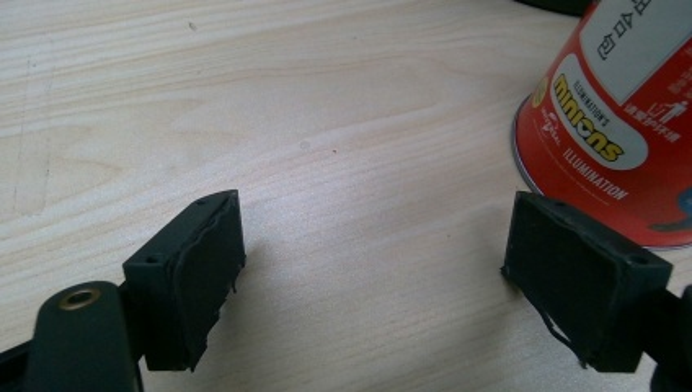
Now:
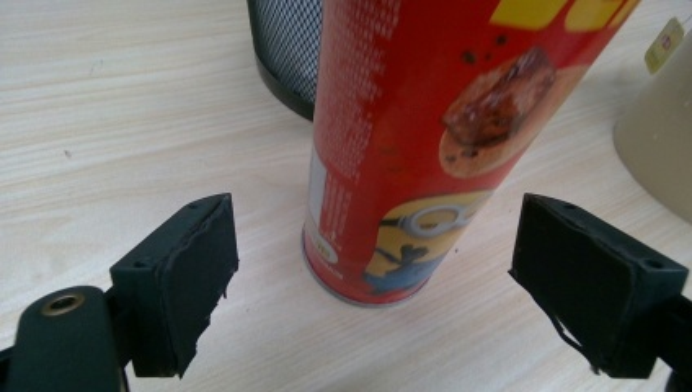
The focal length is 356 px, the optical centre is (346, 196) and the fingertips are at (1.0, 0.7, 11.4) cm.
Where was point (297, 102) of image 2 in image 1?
out of view
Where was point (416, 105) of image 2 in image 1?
out of view
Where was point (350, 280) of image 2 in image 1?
[641, 202]
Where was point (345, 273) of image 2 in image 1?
[641, 189]
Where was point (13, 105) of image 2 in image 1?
out of view
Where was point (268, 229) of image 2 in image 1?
[461, 128]
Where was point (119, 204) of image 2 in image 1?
[259, 87]
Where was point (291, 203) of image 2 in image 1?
[488, 97]
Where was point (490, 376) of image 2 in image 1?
out of view
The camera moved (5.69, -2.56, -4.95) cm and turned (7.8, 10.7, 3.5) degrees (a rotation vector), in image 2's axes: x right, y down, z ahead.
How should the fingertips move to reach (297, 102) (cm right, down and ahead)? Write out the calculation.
In image 1: out of view, so can't triangulate
Depth ≈ 23.3 cm
Right of the camera = (x − centre x) × depth ÷ focal length = (297 − 346) × 23.3 ÷ 356 = -3.2 cm
Down from the camera = (y − centre y) × depth ÷ focal length = (102 − 196) × 23.3 ÷ 356 = -6.2 cm
Offset = (right, down, depth) − fingertips = (-3.2, -6.2, 23.3) − (1.0, 0.7, 11.4) = (-4.2, -6.9, 11.9) cm
If I closed now, would that point be between the fingertips? no
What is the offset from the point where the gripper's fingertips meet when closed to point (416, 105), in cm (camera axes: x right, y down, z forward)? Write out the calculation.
In image 1: out of view, so can't triangulate
Depth ≈ 7.9 cm
Right of the camera = (x − centre x) × depth ÷ focal length = (416 − 346) × 7.9 ÷ 356 = 1.6 cm
Down from the camera = (y − centre y) × depth ÷ focal length = (105 − 196) × 7.9 ÷ 356 = -2.0 cm
Offset = (right, down, depth) − fingertips = (1.6, -2.0, 7.9) − (1.0, 0.7, 11.4) = (0.6, -2.7, -3.5) cm
If I closed now, would that point be between the fingertips? no
